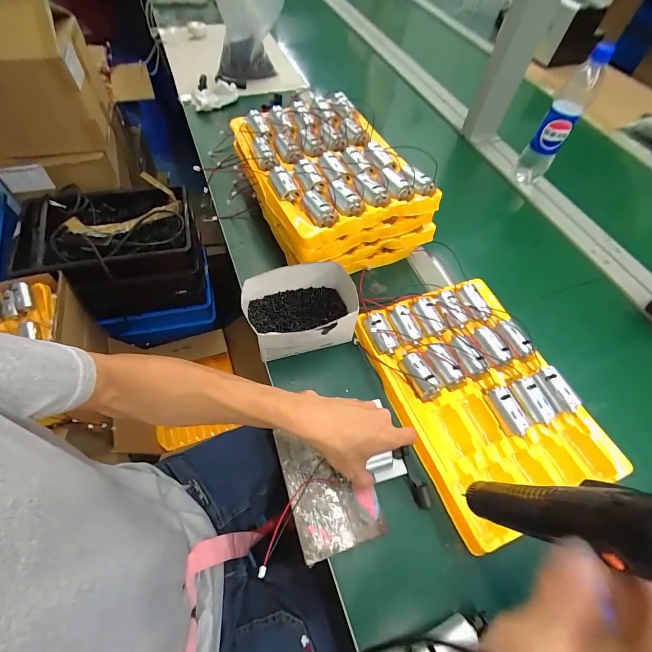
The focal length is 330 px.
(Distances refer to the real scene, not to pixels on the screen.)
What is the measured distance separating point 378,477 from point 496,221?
77.2 cm

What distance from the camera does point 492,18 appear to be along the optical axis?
139.8 centimetres

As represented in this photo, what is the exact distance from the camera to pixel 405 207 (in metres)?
0.491

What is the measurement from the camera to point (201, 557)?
40.6cm

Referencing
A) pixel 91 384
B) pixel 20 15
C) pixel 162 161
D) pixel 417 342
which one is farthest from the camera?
pixel 162 161

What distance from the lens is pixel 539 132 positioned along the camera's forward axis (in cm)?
68.3

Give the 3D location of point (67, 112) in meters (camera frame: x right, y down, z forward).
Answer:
(-0.607, -0.500, 0.783)

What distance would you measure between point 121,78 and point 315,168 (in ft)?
3.447

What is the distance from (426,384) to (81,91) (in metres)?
0.972

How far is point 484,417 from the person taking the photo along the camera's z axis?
0.441m

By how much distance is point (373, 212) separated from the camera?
1.528 ft

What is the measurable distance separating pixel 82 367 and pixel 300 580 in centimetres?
42.4

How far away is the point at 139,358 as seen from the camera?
342 millimetres

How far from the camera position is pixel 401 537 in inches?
14.99

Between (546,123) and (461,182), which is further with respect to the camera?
(461,182)

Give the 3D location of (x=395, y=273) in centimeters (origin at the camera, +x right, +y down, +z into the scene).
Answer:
(12.6, -9.5, 60.6)

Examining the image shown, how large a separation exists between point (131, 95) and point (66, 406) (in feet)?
4.149

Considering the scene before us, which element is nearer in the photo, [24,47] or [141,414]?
[141,414]

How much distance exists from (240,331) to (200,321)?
132 mm

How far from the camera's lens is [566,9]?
3.194ft

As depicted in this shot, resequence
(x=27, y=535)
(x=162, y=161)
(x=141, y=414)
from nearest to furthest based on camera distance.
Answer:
1. (x=27, y=535)
2. (x=141, y=414)
3. (x=162, y=161)

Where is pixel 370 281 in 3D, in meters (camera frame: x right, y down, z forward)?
(0.075, -0.074, 0.566)
